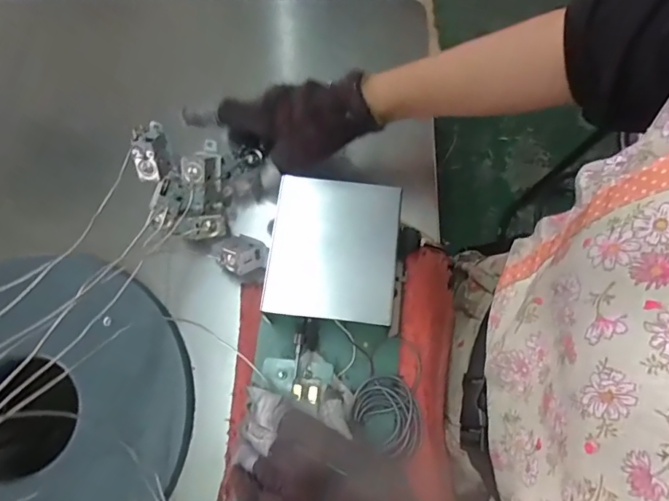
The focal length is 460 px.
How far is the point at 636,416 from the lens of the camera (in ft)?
0.683

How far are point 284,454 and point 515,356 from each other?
0.173 m

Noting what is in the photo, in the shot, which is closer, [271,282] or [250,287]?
[271,282]

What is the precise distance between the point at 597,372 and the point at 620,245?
64mm

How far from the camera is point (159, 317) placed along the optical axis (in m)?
0.469

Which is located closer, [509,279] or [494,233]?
[509,279]

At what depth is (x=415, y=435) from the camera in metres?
0.423

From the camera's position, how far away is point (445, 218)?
1.410 metres

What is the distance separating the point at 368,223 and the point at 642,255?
0.675ft

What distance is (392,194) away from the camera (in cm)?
39.6

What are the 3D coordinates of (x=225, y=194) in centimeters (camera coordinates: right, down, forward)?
(-12.4, -6.4, 52.9)

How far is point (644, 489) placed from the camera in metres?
0.193

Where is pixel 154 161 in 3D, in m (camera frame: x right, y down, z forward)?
(-0.180, -0.090, 0.465)

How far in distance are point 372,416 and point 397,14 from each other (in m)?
0.473

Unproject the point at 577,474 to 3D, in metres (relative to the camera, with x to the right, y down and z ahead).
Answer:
(0.118, 0.109, 0.225)

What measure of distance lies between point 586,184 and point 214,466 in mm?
405

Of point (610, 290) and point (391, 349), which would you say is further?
point (391, 349)

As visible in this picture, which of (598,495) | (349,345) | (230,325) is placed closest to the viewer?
(598,495)

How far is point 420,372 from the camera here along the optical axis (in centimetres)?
44.9

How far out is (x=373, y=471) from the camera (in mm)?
316

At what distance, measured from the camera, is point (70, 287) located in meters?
0.485

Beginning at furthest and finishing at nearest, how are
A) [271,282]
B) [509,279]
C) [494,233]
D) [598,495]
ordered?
[494,233] > [271,282] > [509,279] > [598,495]

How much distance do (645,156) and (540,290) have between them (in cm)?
9.3
